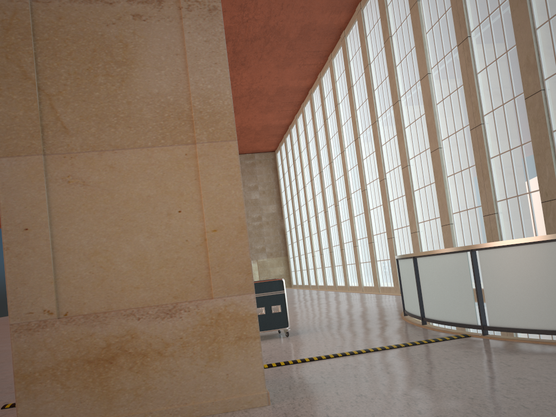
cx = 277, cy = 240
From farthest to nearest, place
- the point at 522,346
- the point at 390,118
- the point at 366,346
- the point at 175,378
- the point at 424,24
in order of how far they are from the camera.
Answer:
the point at 390,118 → the point at 424,24 → the point at 366,346 → the point at 522,346 → the point at 175,378

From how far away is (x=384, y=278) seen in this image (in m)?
30.3

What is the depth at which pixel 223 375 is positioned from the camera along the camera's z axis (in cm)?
619

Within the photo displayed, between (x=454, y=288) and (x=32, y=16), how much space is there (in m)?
8.72

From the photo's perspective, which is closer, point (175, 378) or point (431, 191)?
point (175, 378)

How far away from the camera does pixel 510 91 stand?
16909mm

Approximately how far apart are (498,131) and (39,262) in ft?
55.1

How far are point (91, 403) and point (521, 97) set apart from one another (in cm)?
1643

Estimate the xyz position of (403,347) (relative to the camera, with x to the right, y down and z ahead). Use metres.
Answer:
(2.37, 2.04, 9.08)

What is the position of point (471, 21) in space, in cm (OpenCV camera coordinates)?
(752, -851, 1871)

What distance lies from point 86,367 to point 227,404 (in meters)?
1.82

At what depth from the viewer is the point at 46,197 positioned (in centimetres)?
604

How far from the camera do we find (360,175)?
32212 millimetres

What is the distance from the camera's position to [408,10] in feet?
77.2

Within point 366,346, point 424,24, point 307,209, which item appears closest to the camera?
point 366,346

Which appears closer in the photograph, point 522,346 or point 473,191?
point 522,346

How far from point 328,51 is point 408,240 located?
16744 mm

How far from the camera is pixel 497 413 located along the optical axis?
4880 mm

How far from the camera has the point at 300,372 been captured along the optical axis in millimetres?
8014

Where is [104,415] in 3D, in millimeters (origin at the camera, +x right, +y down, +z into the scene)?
(-2136, 2163, 5917)

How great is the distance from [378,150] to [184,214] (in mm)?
24107

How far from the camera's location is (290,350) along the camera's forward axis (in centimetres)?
1037

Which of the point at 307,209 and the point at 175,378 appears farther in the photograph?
the point at 307,209
